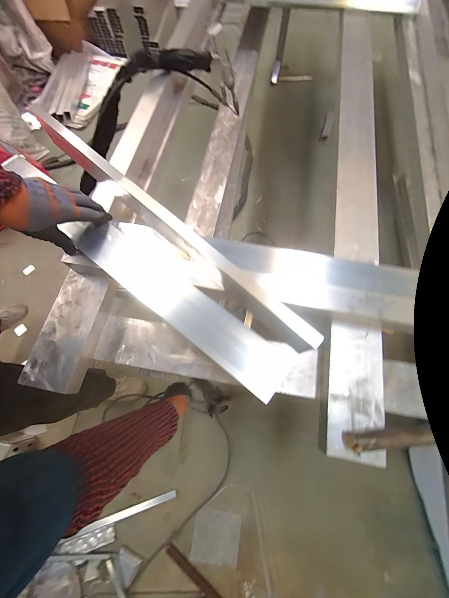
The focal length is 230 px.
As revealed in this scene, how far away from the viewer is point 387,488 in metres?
0.959

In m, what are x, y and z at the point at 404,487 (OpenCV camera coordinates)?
(0.757, 0.794, 0.955)

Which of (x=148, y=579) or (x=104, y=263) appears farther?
(x=148, y=579)

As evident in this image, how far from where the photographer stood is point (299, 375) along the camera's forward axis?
1.549 feet

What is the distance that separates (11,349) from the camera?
3.825 feet

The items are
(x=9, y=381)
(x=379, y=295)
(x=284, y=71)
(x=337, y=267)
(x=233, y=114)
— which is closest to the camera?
(x=379, y=295)

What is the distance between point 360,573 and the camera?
2.869 feet

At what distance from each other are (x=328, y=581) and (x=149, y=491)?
2.485ft

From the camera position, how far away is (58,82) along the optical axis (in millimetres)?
1871

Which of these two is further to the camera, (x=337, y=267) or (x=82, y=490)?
(x=337, y=267)

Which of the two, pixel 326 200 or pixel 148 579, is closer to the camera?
pixel 148 579

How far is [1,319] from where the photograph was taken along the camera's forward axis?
108.5 centimetres

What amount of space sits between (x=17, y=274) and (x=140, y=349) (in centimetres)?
143.0

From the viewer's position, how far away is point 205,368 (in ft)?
1.567

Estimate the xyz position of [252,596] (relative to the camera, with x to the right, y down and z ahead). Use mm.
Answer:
(106, 1129, 864)

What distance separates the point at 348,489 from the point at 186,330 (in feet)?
3.627

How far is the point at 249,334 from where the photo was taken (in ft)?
1.273

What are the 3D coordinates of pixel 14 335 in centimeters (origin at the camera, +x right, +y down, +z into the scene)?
(-110.8, 19.2, 120.9)

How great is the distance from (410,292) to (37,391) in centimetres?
86.9

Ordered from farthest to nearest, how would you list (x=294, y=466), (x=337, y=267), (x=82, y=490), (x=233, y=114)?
1. (x=294, y=466)
2. (x=233, y=114)
3. (x=337, y=267)
4. (x=82, y=490)

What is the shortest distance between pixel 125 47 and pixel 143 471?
2.986 meters

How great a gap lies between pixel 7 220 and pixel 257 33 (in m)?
1.357

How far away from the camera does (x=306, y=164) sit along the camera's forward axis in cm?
163.2
